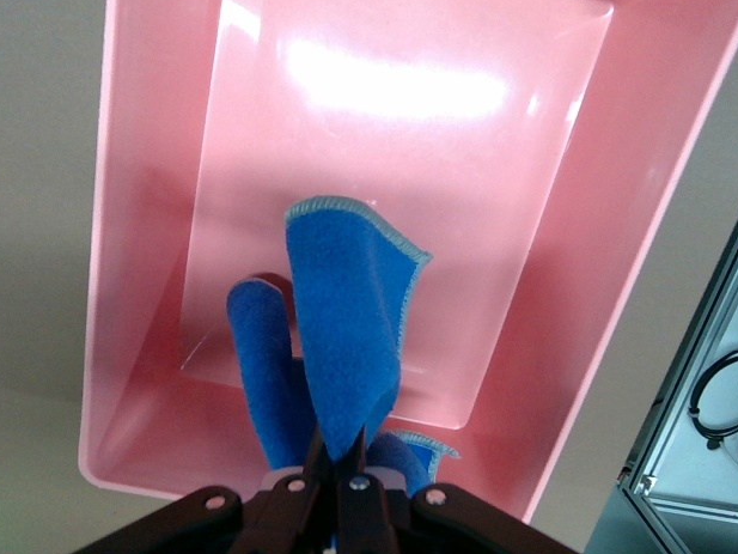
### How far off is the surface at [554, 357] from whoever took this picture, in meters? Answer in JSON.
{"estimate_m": 0.253}

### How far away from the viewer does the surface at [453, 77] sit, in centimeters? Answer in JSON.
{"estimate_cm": 27.0}

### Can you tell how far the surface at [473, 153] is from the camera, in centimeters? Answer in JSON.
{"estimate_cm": 28.3}

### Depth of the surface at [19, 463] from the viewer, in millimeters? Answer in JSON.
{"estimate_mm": 357}

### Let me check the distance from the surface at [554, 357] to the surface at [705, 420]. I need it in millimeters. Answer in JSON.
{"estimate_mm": 1140}

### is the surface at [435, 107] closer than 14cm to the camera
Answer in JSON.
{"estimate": false}

